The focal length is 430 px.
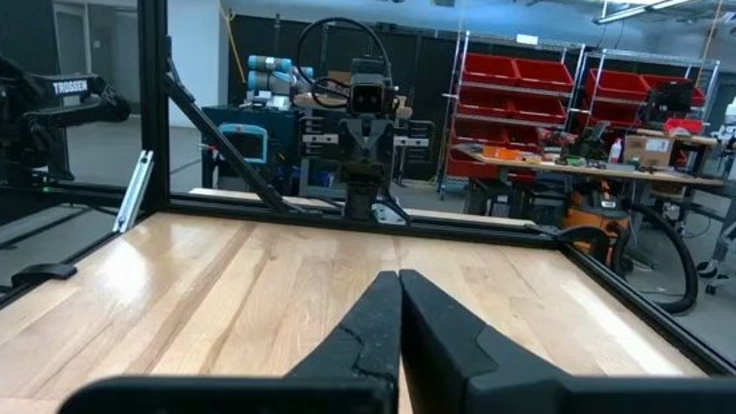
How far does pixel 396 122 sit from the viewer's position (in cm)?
62.3

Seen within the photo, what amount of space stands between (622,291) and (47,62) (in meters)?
3.431

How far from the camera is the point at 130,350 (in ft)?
1.209

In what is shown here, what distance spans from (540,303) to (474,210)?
2343mm

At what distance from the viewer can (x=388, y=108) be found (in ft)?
1.958

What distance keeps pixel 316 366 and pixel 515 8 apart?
482.4cm

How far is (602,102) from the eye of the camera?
3.707 meters

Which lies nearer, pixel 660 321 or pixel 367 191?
pixel 660 321

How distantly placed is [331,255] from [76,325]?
1.058ft

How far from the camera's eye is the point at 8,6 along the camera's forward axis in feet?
7.838

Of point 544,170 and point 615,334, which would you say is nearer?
point 615,334

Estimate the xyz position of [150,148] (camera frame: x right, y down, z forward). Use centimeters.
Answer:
(-35.5, -9.4, 69.0)

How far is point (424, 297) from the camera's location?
0.088 metres

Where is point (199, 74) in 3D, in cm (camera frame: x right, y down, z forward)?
(-170.9, -134.1, 431.6)

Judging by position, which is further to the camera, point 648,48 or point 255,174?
point 648,48

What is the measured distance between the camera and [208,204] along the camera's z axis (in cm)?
74.0

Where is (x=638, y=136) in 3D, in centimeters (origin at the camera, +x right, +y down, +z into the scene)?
(190.3, -49.3, 311.1)

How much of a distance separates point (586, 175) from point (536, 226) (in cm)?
230.1

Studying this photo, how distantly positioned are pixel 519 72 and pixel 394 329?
156.51 inches

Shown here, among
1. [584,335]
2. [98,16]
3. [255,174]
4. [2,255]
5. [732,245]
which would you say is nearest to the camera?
[584,335]

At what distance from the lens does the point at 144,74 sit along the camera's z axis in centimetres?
66.5

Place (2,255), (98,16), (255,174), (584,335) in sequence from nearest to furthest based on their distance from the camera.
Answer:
(584,335)
(255,174)
(2,255)
(98,16)

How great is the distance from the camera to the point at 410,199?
351.2cm
